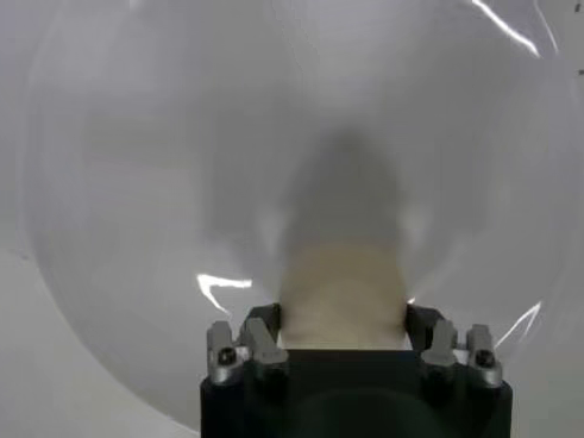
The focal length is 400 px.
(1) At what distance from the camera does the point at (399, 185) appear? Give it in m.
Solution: roughly 0.236 m
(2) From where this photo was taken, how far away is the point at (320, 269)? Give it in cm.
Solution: roughly 23.4 cm
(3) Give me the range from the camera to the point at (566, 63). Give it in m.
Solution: roughly 0.233 m
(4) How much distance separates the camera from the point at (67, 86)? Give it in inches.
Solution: roughly 8.9 in
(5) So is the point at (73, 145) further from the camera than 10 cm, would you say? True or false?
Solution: true
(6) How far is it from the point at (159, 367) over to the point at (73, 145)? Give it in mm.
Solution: roughly 138 mm
